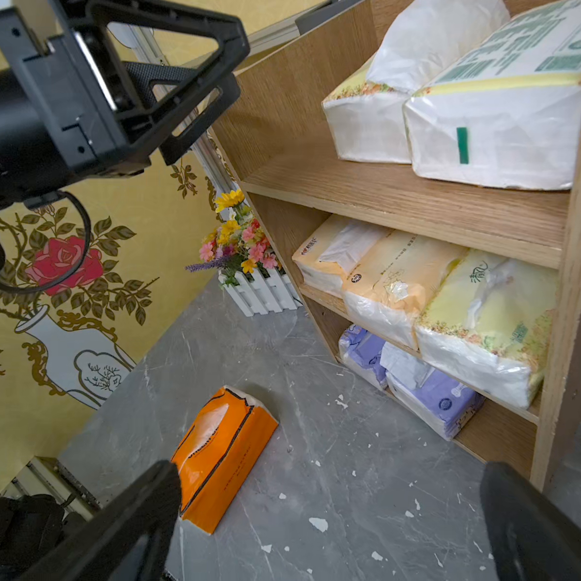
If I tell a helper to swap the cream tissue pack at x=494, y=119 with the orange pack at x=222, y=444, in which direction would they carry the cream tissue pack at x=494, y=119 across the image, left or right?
left
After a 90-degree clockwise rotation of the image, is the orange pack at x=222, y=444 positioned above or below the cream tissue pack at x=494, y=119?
above
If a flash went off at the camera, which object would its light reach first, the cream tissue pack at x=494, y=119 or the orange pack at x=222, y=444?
the cream tissue pack
